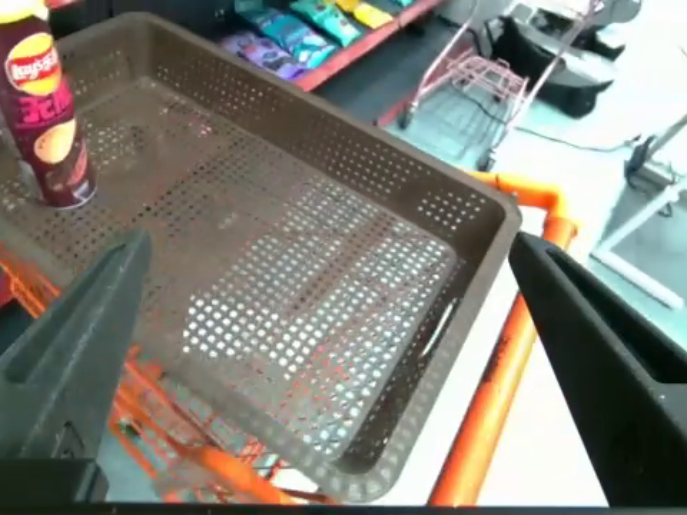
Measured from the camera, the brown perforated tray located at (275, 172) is five hundred twenty-four millimetres away.
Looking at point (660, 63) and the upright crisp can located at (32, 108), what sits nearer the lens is the upright crisp can located at (32, 108).
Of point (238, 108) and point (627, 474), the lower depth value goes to point (627, 474).
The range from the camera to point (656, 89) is two thousand three hundred sixty-four millimetres.
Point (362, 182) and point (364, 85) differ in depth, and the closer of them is point (362, 182).
